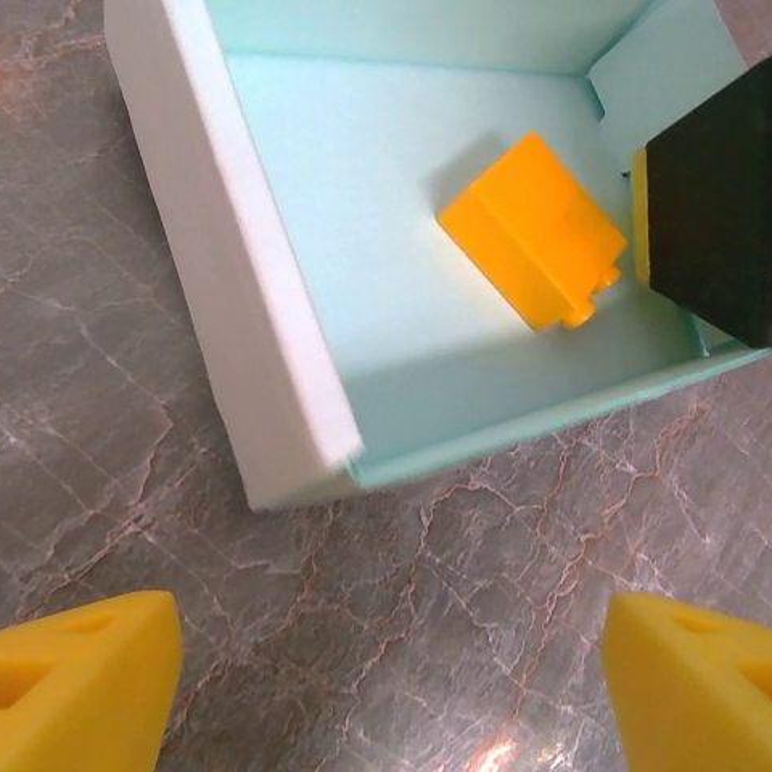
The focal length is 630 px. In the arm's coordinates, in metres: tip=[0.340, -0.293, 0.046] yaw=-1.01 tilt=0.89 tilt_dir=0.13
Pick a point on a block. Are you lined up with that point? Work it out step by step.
Block: at (533, 230)
Spot straight below the gripper: (313, 619)
Gap right in the image ≈ 0.044 m
Gap up in the image ≈ 0.086 m
Image right, in the arm's axes = (cos(yaw), sin(yaw)) = (cos(-1.01), sin(-1.01)) = (0.532, -0.847)
Image up, in the arm's axes = (-sin(yaw), cos(yaw)) = (0.847, 0.532)
Move = gap right × image right + gap up × image up = 0.044 × (0.532, -0.847) + 0.086 × (0.847, 0.532) = (0.096, 0.008) m
Target = tip + move = (0.340, -0.293) + (0.096, 0.008) = (0.436, -0.285) m
Length of the move = √(0.096² + 0.008²) = 0.096 m
Lined up (within 0.02 m)? 0.096 ≥ 0.02, so no
